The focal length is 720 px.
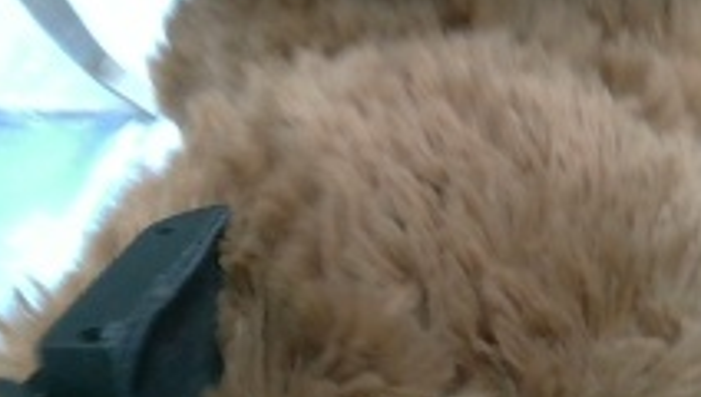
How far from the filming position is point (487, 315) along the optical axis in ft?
0.284

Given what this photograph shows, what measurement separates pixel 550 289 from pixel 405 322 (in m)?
0.018

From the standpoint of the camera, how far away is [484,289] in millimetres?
88

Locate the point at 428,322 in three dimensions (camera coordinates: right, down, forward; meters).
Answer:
(0.010, 0.015, 0.087)

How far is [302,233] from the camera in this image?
96mm

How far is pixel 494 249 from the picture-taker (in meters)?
0.095

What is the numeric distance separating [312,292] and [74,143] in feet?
0.709

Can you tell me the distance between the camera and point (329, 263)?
9.2cm

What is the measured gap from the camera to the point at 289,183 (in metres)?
0.100

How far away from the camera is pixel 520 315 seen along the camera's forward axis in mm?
85

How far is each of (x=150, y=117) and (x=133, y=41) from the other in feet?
0.155

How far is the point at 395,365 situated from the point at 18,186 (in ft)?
0.751

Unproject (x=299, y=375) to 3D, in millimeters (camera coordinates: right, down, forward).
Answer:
(-6, 21, 87)

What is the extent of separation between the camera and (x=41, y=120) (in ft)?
0.956

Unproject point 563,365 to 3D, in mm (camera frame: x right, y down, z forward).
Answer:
(25, 20, 83)

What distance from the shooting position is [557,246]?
0.089 meters

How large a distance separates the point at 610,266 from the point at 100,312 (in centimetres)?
5.9
